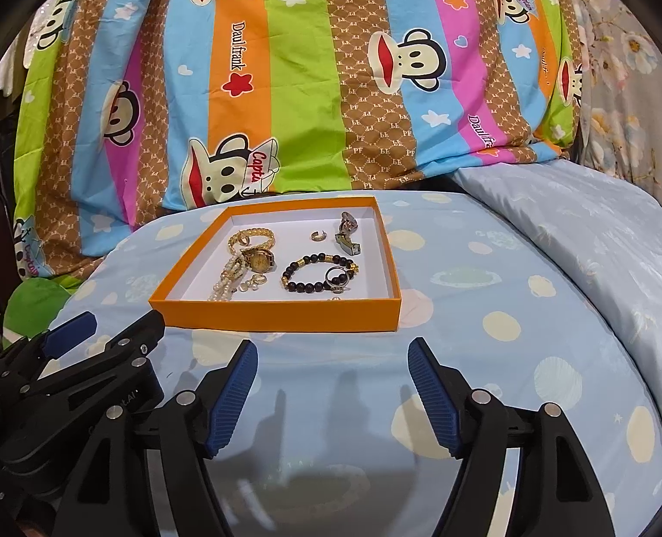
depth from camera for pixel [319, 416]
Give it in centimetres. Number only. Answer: 14.0
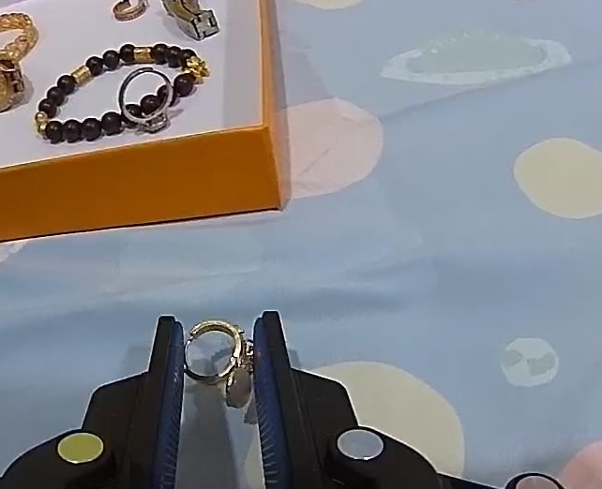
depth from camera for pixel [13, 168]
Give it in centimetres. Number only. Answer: 15.3
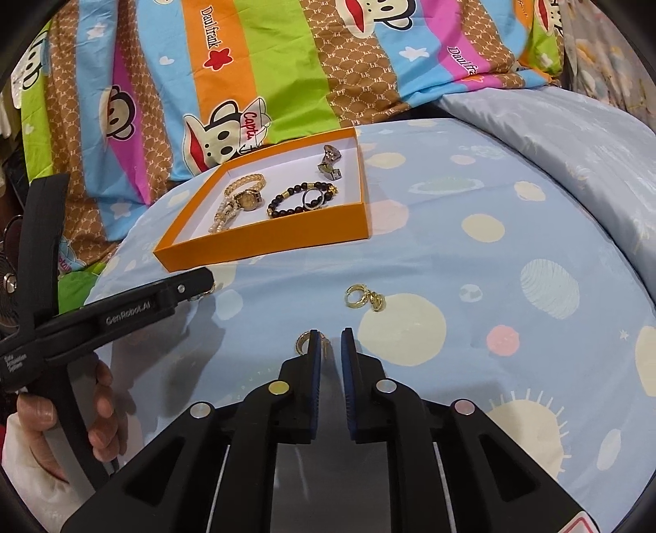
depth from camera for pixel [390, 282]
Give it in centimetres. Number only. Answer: 15.4
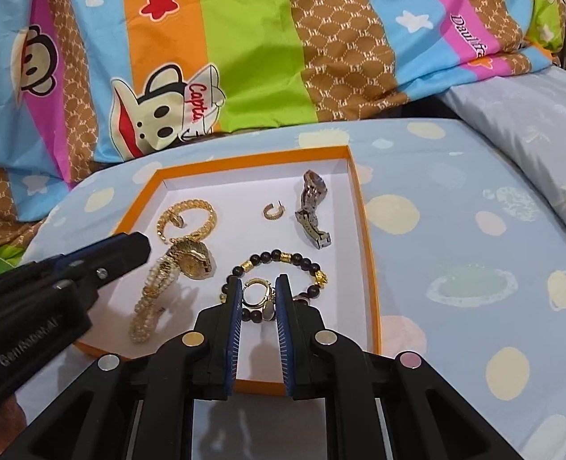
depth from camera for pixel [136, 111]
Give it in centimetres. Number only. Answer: 37.1
